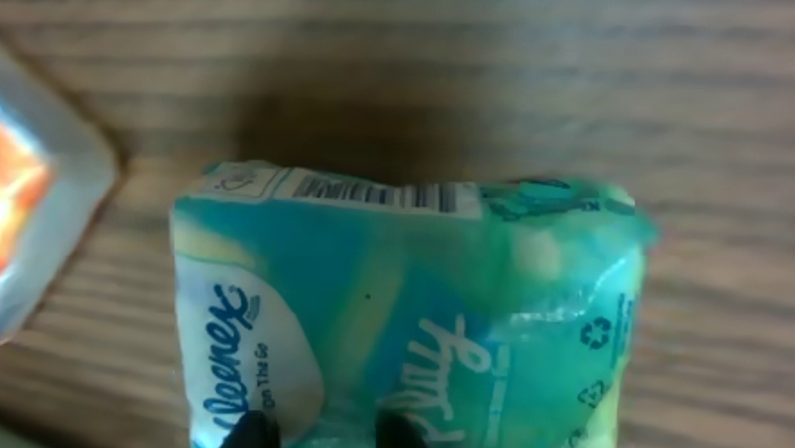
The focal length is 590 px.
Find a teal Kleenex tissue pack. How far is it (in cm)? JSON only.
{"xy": [412, 351], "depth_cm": 8.2}
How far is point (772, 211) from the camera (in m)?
0.105
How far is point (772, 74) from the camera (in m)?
0.101
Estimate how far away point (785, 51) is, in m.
0.100
